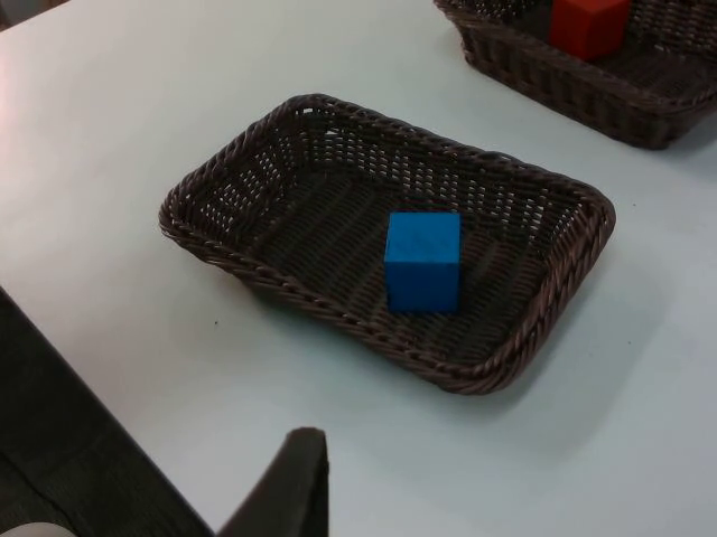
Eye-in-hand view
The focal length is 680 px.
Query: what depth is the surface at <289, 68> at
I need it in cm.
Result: Somewhere near 73.0 cm.
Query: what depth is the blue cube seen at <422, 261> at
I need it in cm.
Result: Somewhere near 44.3 cm.
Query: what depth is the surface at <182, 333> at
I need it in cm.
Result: Somewhere near 50.0 cm.
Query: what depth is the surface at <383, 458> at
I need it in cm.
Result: Somewhere near 42.2 cm.
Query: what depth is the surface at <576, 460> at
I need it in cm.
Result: Somewhere near 41.2 cm.
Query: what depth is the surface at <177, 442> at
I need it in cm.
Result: Somewhere near 44.1 cm.
